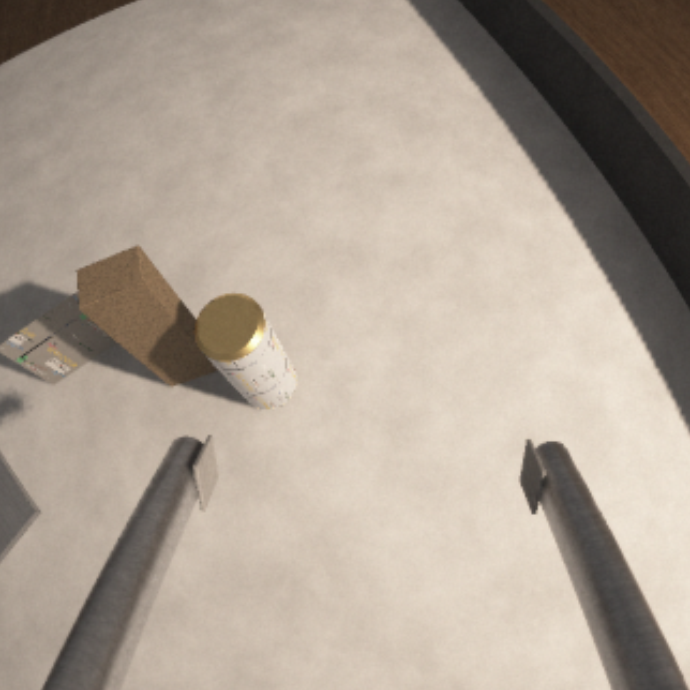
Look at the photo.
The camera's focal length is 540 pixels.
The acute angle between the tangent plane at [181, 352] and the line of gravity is 0 degrees.
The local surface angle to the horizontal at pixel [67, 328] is 90 degrees.
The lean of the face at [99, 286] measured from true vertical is 89 degrees.
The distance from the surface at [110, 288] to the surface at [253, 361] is 11.4 cm.
